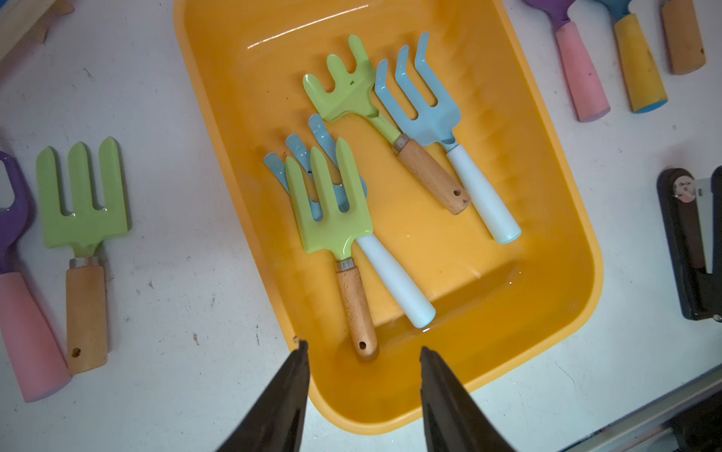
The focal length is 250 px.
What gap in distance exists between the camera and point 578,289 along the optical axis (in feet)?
0.675

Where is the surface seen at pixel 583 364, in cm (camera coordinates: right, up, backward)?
(23.7, -14.2, -26.9)

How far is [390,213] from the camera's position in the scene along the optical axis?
25.8cm

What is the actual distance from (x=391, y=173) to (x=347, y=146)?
0.178 ft

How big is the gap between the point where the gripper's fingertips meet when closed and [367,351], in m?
0.144

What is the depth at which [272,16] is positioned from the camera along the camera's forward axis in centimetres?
23.8

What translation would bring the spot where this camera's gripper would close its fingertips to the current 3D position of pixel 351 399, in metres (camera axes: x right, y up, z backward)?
(-0.008, -0.080, -0.104)

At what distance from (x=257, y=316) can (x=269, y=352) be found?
0.111 ft

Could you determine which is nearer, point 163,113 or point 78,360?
point 78,360

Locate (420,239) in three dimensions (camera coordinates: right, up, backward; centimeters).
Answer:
(6.0, -1.6, -25.9)

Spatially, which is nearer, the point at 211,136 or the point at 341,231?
the point at 211,136

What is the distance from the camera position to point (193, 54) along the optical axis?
0.589 feet

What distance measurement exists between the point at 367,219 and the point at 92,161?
0.264 m

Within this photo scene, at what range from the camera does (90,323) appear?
20.9cm

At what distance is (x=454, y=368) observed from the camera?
20.0cm

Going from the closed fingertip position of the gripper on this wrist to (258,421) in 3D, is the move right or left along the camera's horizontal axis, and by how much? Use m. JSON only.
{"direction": "left", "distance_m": 0.026}

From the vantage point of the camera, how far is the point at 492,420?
0.840ft

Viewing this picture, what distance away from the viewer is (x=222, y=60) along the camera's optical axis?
22.9 centimetres

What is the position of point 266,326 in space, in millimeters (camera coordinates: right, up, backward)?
(-92, -93, -242)

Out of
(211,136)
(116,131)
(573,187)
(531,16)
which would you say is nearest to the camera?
(211,136)

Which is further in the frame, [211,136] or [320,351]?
[320,351]

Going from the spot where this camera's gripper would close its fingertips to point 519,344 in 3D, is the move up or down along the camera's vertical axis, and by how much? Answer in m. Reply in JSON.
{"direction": "down", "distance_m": 0.038}

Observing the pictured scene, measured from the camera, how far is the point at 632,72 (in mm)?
288

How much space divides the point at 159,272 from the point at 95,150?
124mm

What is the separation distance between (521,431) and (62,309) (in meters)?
0.454

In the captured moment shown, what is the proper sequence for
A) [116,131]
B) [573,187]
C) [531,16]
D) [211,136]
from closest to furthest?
[211,136] < [573,187] < [116,131] < [531,16]

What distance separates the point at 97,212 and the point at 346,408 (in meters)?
0.271
